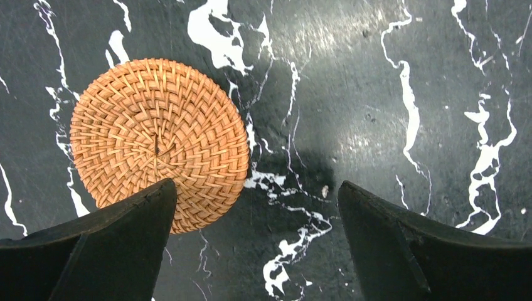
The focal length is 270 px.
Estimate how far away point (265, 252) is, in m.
0.170
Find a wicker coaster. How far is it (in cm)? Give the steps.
Location: (157, 130)
Endpoints: (73, 112), (246, 172)
Apparent size = sqrt((246 - 73)^2 + (172 - 112)^2) = 183 px
Physical size ≈ 9.4 cm
Distance from the camera = focal length * physical size / apparent size = 270 * 9.4 / 183 = 13.9 cm
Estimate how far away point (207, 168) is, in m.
0.142
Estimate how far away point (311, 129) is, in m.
0.150
